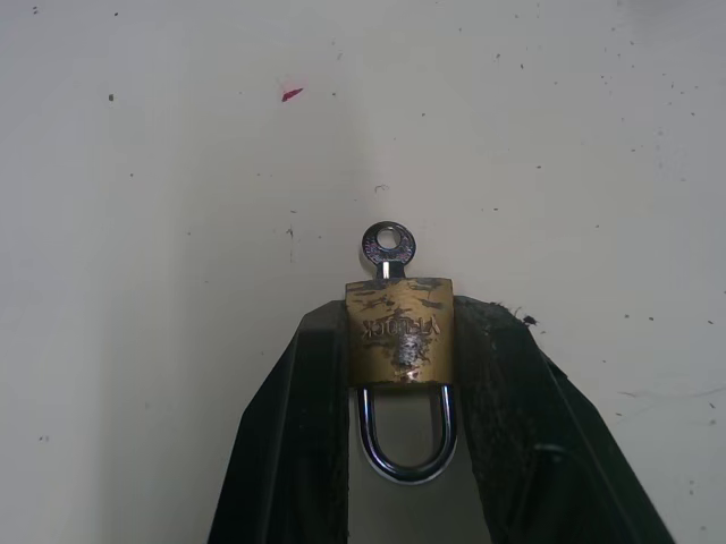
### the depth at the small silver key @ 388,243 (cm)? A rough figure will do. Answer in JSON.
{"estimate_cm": 11}

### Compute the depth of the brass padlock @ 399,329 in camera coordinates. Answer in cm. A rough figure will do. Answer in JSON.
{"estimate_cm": 9}

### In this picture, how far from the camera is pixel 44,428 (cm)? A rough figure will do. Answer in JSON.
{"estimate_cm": 10}

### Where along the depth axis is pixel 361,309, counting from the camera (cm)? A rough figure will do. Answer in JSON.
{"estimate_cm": 9}

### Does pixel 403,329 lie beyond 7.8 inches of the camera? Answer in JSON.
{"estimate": false}

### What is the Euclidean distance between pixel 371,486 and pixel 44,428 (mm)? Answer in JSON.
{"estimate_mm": 75}

